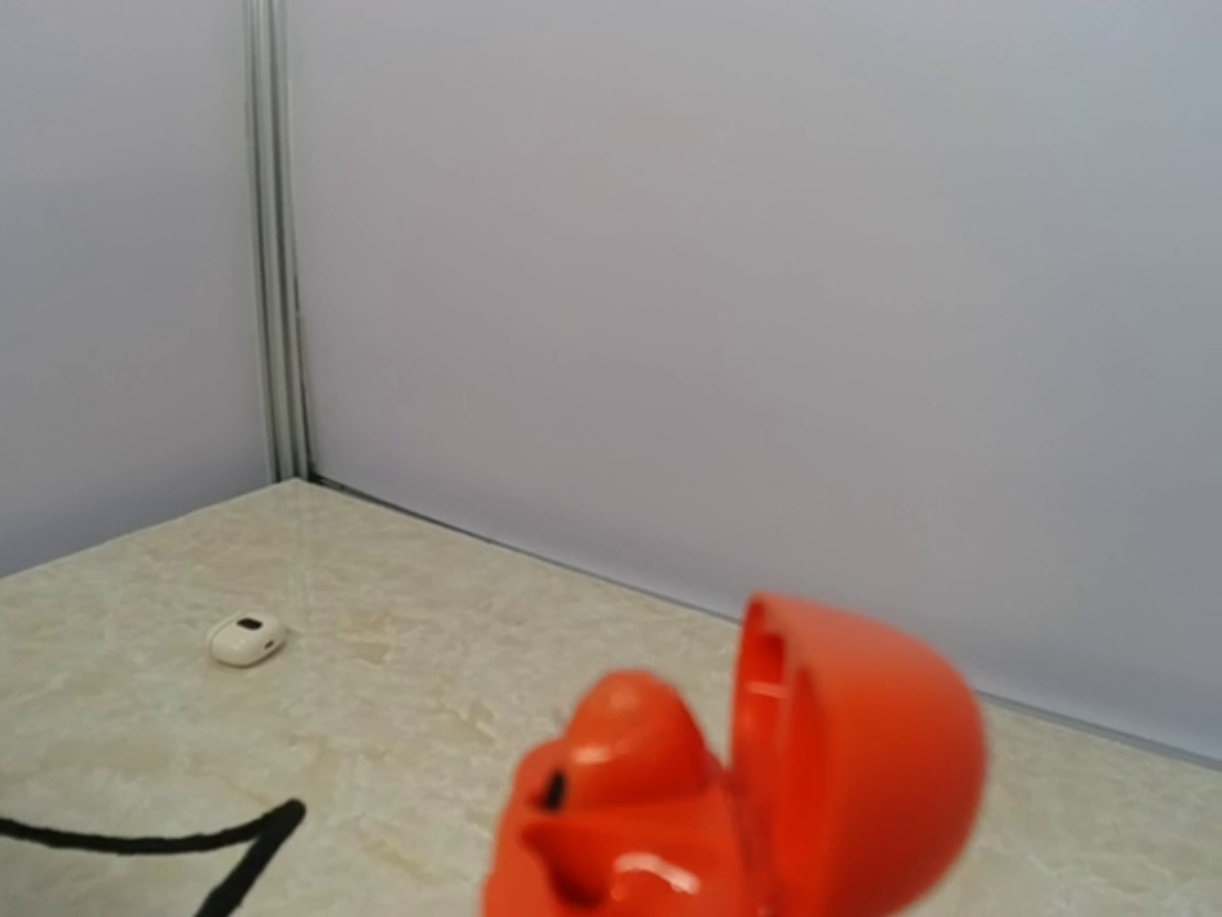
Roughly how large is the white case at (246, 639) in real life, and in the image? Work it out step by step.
True span ≈ 5.5 cm
Edge pixels: (207, 639), (287, 639)
Span in pixels = 287 − 207 = 80 px
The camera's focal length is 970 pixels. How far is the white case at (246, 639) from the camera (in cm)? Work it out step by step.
Distance = focal length × true span / span in pixels = 970 × 5.5 / 80 = 66.7 cm
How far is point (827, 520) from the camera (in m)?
0.686
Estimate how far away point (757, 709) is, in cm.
9.1
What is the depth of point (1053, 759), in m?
0.543
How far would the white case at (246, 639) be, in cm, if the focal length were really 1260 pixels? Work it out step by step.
Distance = focal length × true span / span in pixels = 1260 × 5.5 / 80 = 86.6 cm
